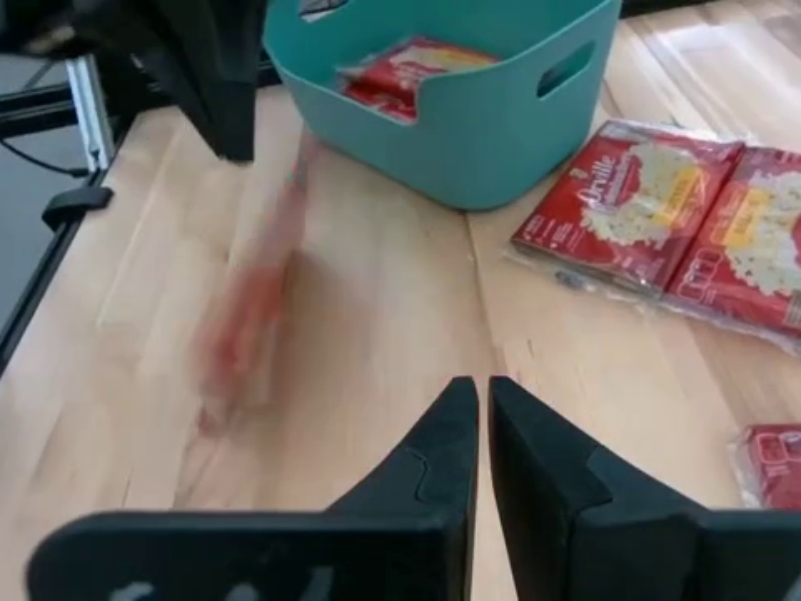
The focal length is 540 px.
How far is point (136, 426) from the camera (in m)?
0.322
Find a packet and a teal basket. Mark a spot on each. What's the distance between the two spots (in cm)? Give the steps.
Packet: pixel (785, 274), depth ≈ 30.5 cm
Teal basket: pixel (503, 114), depth ≈ 32.9 cm
Gap in the image plane ≈ 18.6 cm
Depth gap = 32.9 − 30.5 = 2.4 cm
Total distance = √(gap in the image plane² + depth gap²) = √(18.6² + 2.4²) = 18.8 cm
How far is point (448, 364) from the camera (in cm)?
31.8
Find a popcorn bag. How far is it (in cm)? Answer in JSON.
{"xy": [611, 226], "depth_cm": 35.1}
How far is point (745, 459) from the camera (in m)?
0.255
